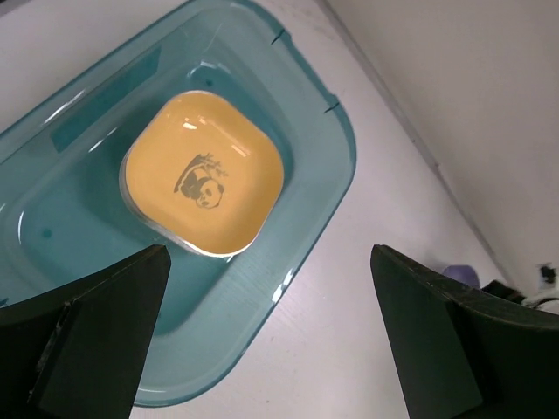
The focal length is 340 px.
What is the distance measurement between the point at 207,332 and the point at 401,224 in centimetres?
36.2

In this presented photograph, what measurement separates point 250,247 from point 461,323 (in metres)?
0.346

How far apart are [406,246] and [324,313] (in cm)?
20.4

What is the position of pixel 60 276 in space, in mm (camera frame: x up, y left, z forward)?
(-56, 199, 305)

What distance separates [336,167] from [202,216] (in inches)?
6.63

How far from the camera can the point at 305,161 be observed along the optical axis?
0.468m

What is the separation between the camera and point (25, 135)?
0.234 meters

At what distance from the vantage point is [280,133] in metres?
0.452

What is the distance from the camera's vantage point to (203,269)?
1.244ft

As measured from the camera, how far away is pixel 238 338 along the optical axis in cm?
31.2

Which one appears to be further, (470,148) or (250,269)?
(470,148)

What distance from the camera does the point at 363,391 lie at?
494 millimetres

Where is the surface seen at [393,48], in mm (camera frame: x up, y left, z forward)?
(259, -174, 529)

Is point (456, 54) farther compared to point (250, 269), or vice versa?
point (456, 54)

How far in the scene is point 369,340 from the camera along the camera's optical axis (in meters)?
0.508

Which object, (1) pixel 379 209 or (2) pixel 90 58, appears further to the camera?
(1) pixel 379 209

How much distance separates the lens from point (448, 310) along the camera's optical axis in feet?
0.268

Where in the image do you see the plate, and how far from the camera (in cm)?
(203,174), 35.7 cm
